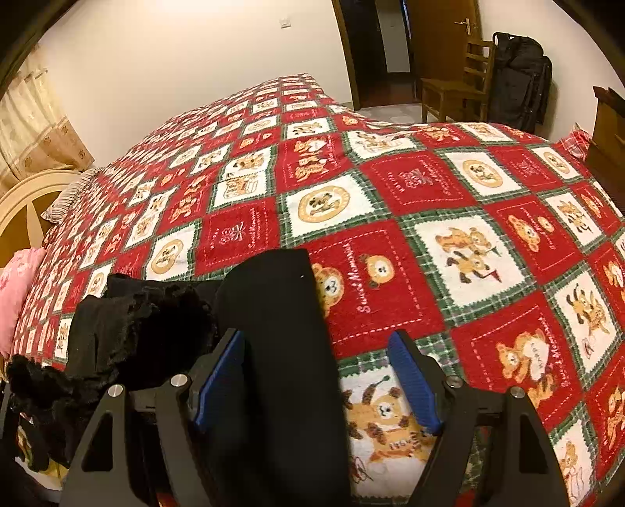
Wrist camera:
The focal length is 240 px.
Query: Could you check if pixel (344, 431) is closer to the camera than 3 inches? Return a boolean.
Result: False
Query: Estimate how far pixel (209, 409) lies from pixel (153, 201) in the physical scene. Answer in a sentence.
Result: The direct distance between pixel (153, 201) and pixel (209, 409) works out to 17.8 inches.
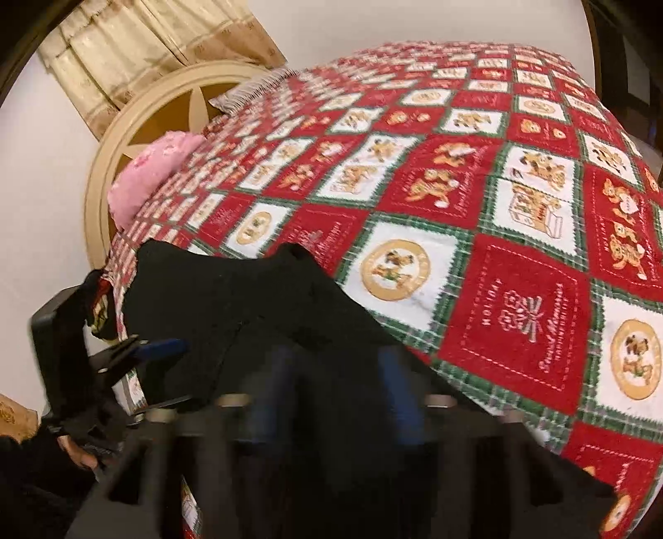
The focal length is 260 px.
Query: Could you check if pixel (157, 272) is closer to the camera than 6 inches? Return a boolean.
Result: False
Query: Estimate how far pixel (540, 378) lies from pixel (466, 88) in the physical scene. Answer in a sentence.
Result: The direct distance between pixel (466, 88) and pixel (540, 378) works out to 18.1 inches.
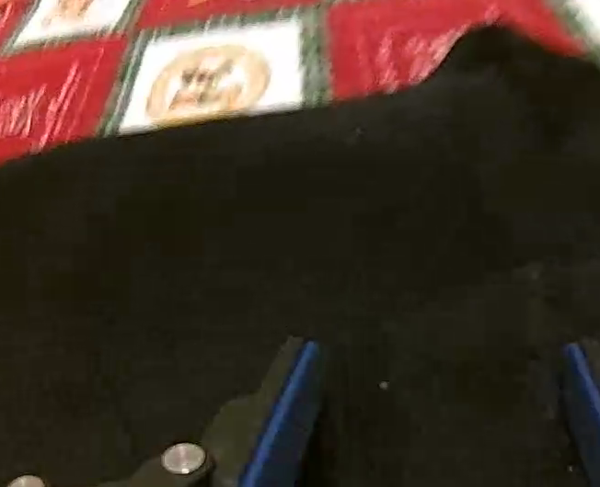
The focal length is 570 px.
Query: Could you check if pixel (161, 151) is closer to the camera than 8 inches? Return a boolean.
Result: True
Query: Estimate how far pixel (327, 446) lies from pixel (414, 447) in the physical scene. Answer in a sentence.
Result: The direct distance between pixel (414, 447) and pixel (327, 446) works out to 0.7 inches.
